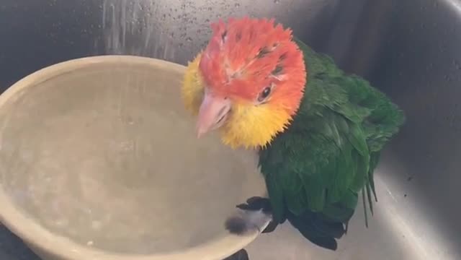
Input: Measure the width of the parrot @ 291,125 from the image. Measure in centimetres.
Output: 9.6cm
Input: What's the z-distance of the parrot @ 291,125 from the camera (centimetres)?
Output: 49.4cm
